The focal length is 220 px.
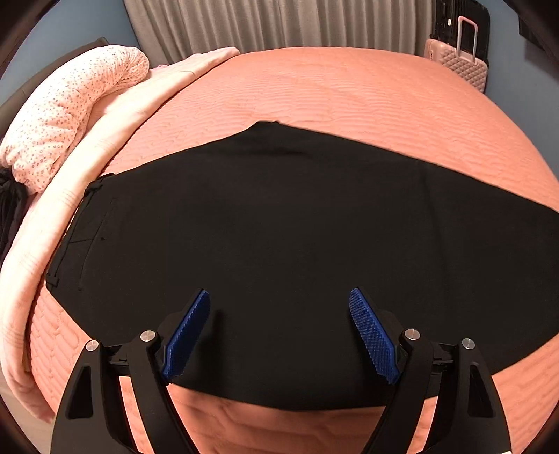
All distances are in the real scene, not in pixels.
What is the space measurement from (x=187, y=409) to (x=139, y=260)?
144 mm

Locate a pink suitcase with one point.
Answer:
[461,66]

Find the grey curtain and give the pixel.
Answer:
(279, 24)

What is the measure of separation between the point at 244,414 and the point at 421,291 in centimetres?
15.4

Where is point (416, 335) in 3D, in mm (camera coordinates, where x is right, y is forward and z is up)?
(54, 68, -40)

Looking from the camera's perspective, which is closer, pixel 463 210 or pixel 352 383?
pixel 352 383

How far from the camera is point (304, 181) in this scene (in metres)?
0.20

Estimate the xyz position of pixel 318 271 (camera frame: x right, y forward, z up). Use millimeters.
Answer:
(27, 158, -27)

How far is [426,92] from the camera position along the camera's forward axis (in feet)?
1.16

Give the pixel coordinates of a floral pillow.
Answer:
[70,104]

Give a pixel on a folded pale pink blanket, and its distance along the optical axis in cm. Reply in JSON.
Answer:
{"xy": [115, 115], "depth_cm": 40.8}

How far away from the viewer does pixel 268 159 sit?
224 mm

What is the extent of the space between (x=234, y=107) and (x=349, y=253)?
0.34m

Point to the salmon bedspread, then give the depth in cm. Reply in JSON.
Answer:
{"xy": [332, 91], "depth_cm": 34.6}

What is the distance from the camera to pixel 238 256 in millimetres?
172

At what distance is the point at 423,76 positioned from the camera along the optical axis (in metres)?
0.44

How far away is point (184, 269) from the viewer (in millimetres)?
171

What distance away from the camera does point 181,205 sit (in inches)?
8.32

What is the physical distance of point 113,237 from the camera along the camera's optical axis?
0.20 m

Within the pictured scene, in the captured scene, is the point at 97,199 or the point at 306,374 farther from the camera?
the point at 97,199

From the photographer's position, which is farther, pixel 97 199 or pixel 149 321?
pixel 97 199

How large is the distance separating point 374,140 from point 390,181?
82 millimetres
